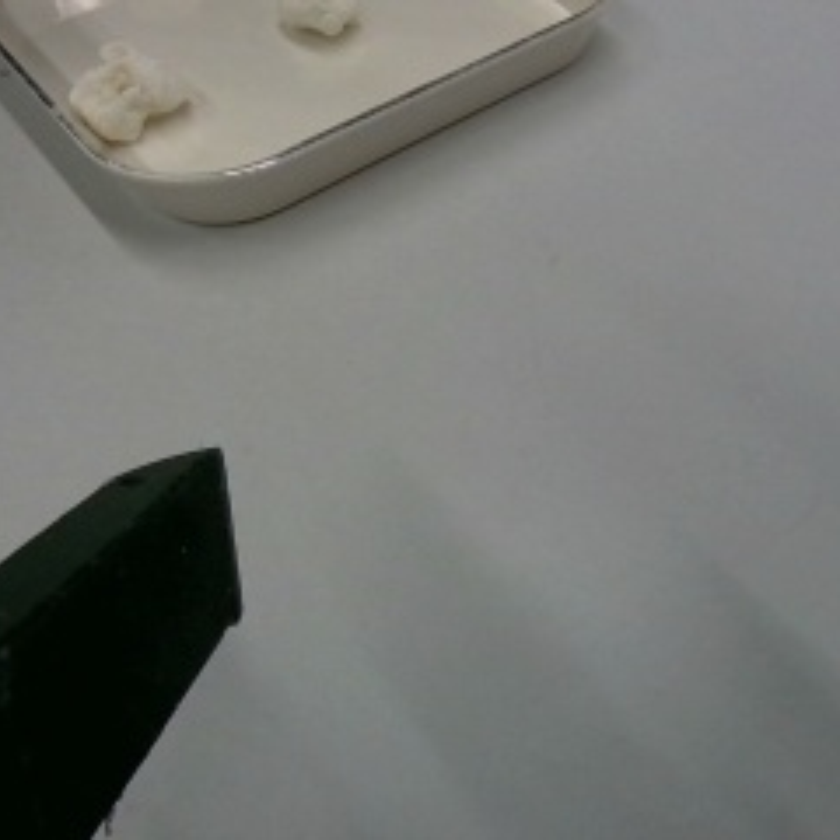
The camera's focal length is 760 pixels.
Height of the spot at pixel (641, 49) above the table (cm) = 0.0
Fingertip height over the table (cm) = 2.5
